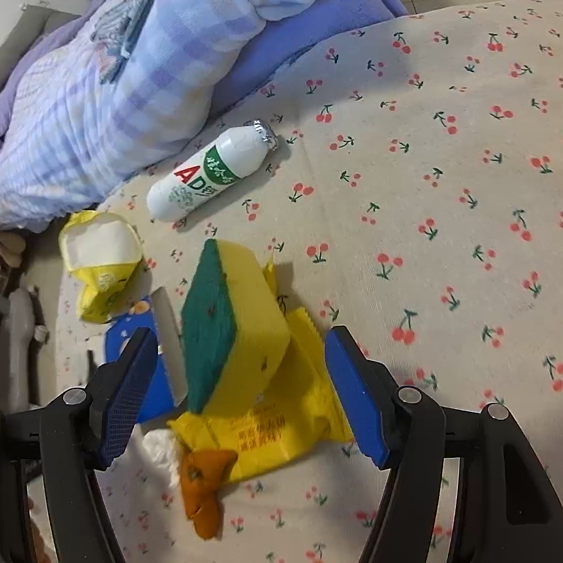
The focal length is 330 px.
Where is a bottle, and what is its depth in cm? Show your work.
Location: (209, 175)
Edges: (196, 153), (224, 191)
Size in pixels = sqrt((224 - 196)^2 + (191 - 153)^2) = 47 px
True size ≈ 3.5 cm
Distance from the camera = focal length * true size / size in pixels = 330 * 3.5 / 47 = 24.6 cm
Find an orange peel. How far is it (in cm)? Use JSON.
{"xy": [206, 490], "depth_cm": 15.5}
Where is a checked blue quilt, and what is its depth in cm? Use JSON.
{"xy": [135, 91], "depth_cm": 23.1}
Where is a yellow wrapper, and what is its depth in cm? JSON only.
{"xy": [272, 432], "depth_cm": 15.6}
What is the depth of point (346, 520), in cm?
12.0
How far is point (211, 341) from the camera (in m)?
0.134
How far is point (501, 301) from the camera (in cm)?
12.1
